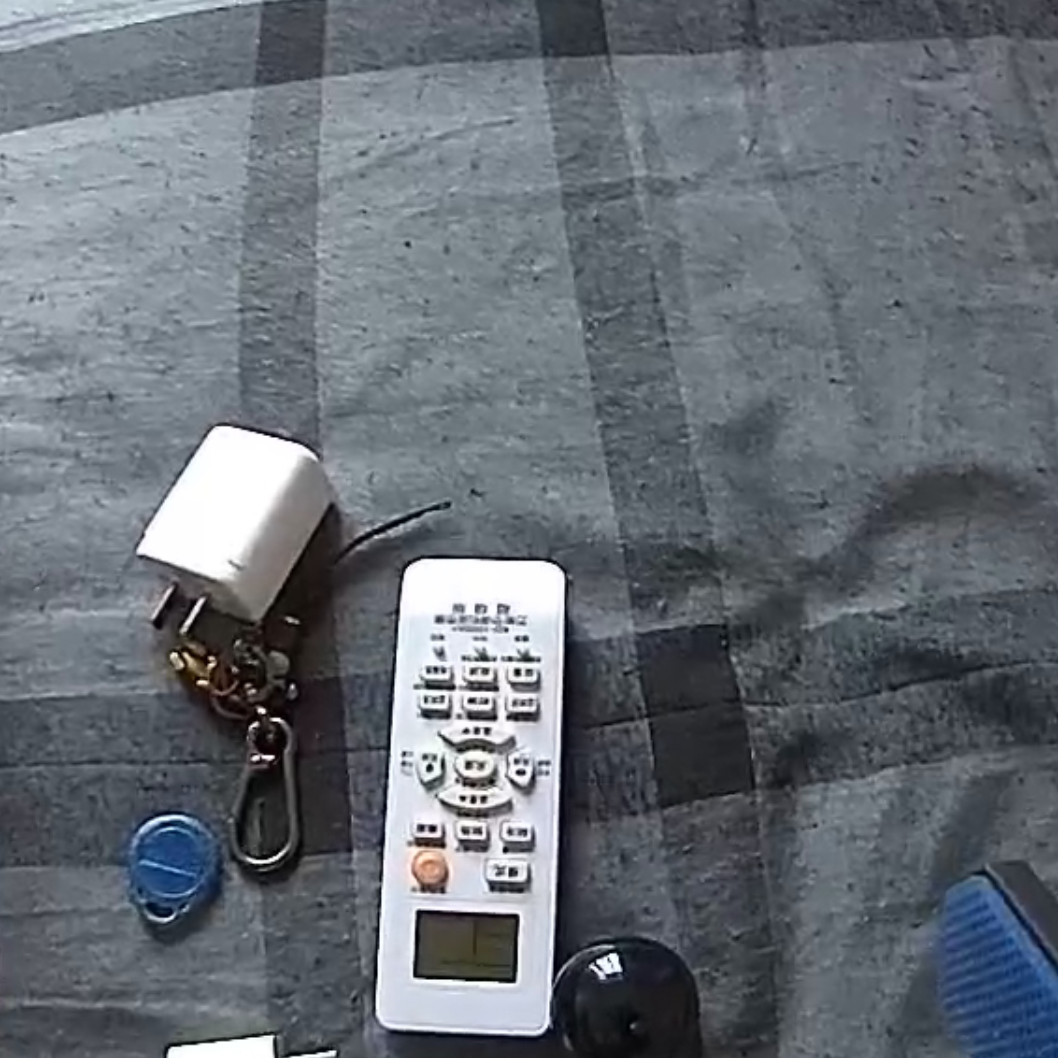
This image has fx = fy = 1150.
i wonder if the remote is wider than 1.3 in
Yes
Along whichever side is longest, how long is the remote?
5.3 in
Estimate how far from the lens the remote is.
12.7 in
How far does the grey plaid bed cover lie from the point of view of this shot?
17.5 in
